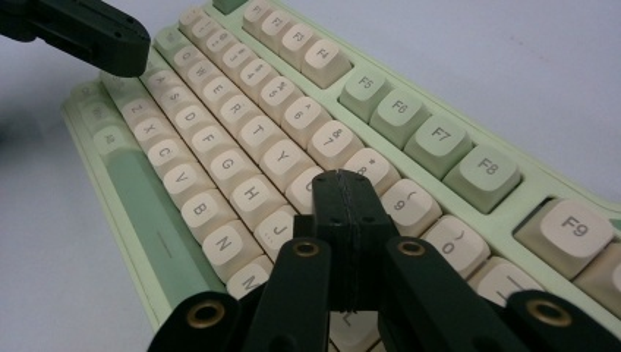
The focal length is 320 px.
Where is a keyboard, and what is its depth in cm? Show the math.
Position in the image: (259, 106)
Endpoints: (84, 161), (551, 170)
Size in pixels = sqrt((551 - 84)^2 + (170 - 161)^2) = 467 px
Actual size: about 20.5 cm
Distance from the camera = focal length * actual size / size in pixels = 320 * 20.5 / 467 = 14.0 cm
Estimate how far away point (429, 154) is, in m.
0.112
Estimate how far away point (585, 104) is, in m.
0.152
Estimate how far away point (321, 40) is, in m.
0.150
